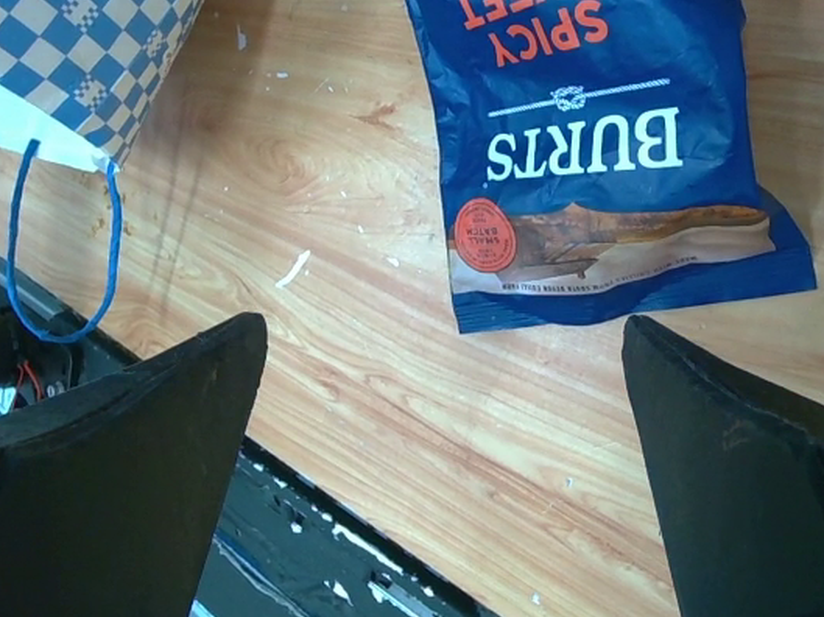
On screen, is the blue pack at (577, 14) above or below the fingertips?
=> above
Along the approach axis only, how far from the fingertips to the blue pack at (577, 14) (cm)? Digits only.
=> 9.2
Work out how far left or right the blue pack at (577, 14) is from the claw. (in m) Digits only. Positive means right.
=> 0.040
